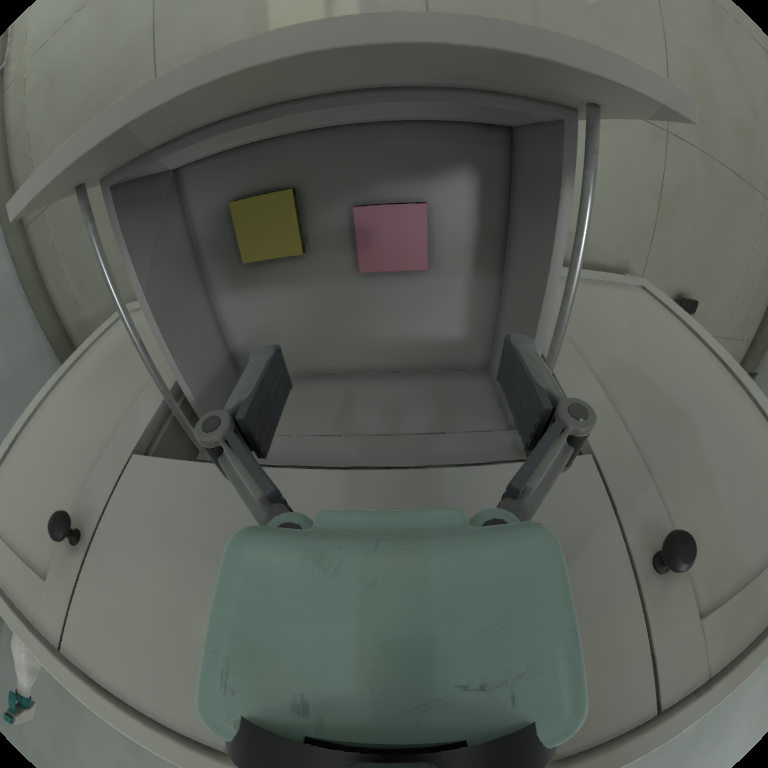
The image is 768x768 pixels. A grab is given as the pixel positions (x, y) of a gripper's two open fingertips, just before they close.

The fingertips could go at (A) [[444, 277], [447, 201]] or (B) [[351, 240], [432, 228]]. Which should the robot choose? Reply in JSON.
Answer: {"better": "B", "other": "misses"}

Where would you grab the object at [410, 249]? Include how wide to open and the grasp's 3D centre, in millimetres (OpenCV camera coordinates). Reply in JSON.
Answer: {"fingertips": [[350, 239], [433, 235]], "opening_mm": 90, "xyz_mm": [8, -158, 310]}

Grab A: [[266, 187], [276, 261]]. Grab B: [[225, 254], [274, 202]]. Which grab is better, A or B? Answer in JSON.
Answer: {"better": "A", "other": "finger_hits_object"}

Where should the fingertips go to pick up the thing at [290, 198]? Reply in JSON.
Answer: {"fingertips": [[233, 232], [306, 219]]}

